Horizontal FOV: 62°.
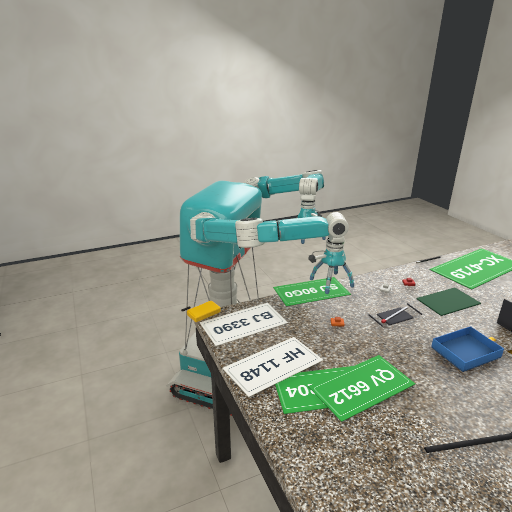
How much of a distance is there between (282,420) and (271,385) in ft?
0.434

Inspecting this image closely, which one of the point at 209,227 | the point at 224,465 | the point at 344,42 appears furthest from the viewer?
the point at 344,42

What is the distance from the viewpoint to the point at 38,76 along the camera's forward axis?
128.31 inches

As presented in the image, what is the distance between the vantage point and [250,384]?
1317 millimetres

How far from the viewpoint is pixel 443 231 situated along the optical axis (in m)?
4.366

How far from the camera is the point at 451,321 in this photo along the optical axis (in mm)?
1635

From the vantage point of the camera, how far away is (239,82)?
3.905 meters

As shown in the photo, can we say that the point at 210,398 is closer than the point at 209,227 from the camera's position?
No

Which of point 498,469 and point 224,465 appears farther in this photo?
point 224,465

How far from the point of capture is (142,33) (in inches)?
134.84

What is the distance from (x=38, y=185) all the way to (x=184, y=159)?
1.275m

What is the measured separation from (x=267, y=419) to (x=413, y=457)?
1.294 ft

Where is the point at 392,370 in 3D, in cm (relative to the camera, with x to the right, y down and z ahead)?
(44.4, 37.3, 137.5)

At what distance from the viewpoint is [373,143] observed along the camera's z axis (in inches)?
189.07

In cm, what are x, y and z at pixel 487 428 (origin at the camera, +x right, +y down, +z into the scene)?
(64.5, 48.0, 117.7)

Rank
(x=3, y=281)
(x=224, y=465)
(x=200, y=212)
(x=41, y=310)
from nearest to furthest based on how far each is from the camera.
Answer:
1. (x=200, y=212)
2. (x=224, y=465)
3. (x=41, y=310)
4. (x=3, y=281)

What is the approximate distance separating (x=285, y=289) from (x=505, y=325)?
2.805ft

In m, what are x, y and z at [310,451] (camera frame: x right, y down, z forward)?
(0.143, 0.513, 1.109)

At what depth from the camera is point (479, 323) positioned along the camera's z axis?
5.326 ft

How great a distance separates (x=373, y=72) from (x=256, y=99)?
1.357 meters

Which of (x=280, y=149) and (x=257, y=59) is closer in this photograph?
(x=257, y=59)

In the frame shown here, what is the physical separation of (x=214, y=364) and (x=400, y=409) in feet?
2.057

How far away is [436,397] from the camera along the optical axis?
4.202ft
